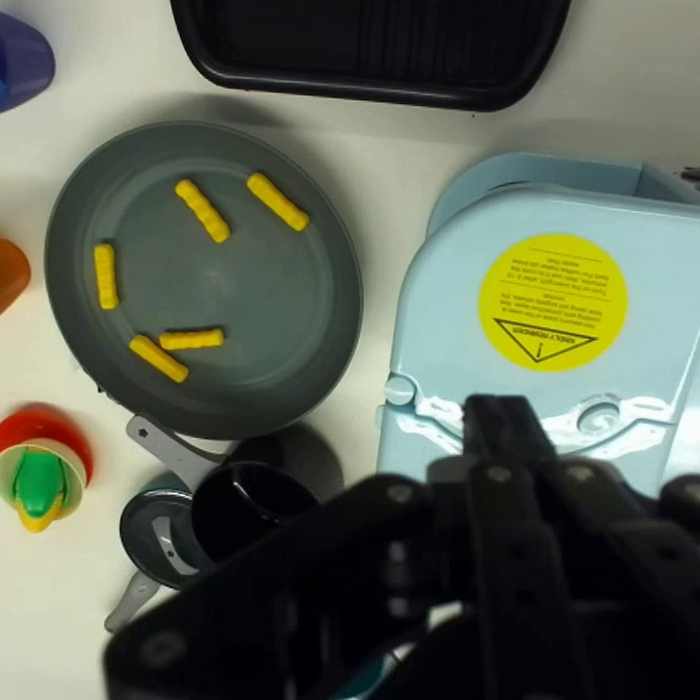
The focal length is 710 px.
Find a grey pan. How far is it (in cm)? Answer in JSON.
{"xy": [204, 283], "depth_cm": 57.5}
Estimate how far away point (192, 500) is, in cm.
56.3
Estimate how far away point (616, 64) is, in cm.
46.5
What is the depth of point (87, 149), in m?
0.553
